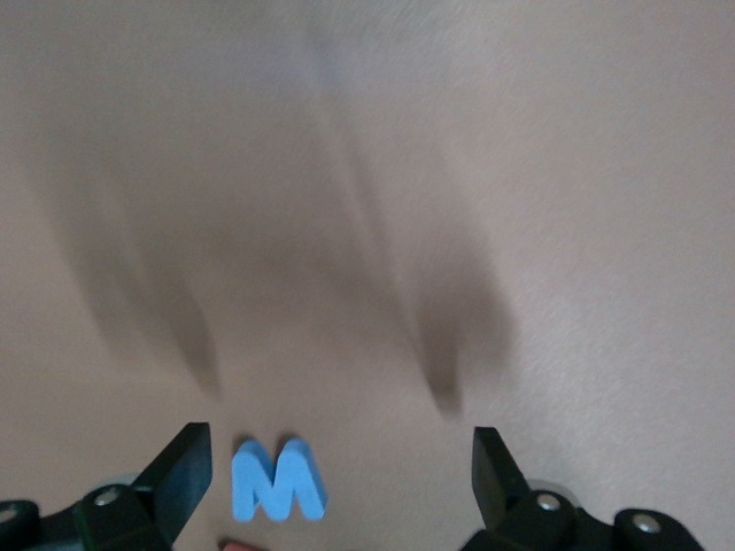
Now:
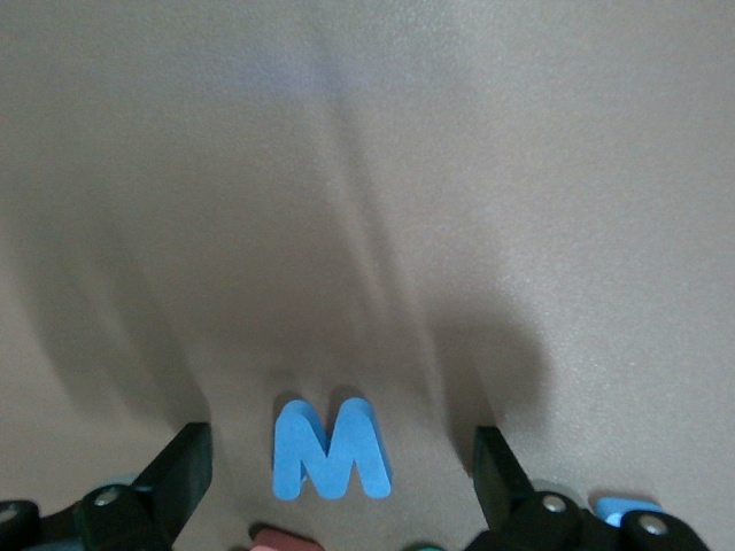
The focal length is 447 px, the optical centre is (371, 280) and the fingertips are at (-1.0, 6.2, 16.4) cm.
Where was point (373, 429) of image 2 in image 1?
[307, 465]
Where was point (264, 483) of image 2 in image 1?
[227, 507]
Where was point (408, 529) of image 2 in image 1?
[343, 543]
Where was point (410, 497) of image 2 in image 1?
[342, 517]
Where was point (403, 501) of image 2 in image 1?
[336, 520]
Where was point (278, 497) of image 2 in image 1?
[237, 520]
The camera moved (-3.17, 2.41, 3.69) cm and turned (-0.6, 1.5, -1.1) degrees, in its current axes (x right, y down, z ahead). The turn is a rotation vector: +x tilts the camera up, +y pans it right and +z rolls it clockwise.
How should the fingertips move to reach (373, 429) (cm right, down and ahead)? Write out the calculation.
In image 1: (307, 465)
Lens distortion: small
With the camera's turn undone = (307, 465) rotated by (0.6, -1.5, 1.1) degrees = (292, 459)
Disparity in x = 292 − 373 = -81 px
Pixels from centre = 292 − 371 = -79 px
Depth = (focal length × move right − pixels from centre × move ahead) ÷ disparity = (447 × (-3.17) − (-79) × 3.69) ÷ (-81) = (-1416.99 − (-291.51)) ÷ (-81) = -1125.48 ÷ (-81) = 13.9 cm
Right of the camera = (x − centre x) × depth ÷ focal length = (373 − 371) × 13.9 ÷ 447 = 0.1 cm
Down from the camera = (y − centre y) × depth ÷ focal length = (429 − 280) × 13.9 ÷ 447 = 4.6 cm
From the fingertips = (right, down, depth) − fingertips = (0.1, 4.6, 13.9) − (-1.0, 6.2, 16.4) = (1.1, -1.6, -2.5) cm
Is that point where the fingertips would close? maybe
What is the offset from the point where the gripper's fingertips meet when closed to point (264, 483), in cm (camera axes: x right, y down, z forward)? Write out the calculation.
In image 1: (227, 507)
Lens distortion: small
With the camera's turn undone = (227, 507) rotated by (0.6, -1.5, 1.1) degrees = (210, 500)
Disparity in x = 210 − 264 = -54 px
Pixels from centre = 210 − 371 = -161 px
Depth = (focal length × move right − pixels from centre × move ahead) ÷ disparity = (447 × (-3.17) − (-161) × 3.69) ÷ (-54) = (-1416.99 − (-594.09)) ÷ (-54) = -822.9 ÷ (-54) = 15.2 cm
Right of the camera = (x − centre x) × depth ÷ focal length = (264 − 371) × 15.2 ÷ 447 = -3.6 cm
Down from the camera = (y − centre y) × depth ÷ focal length = (483 − 280) × 15.2 ÷ 447 = 6.9 cm
From the fingertips = (right, down, depth) − fingertips = (-3.6, 6.9, 15.2) − (-1.0, 6.2, 16.4) = (-2.6, 0.7, -1.2) cm
Is that point where the fingertips would close? maybe
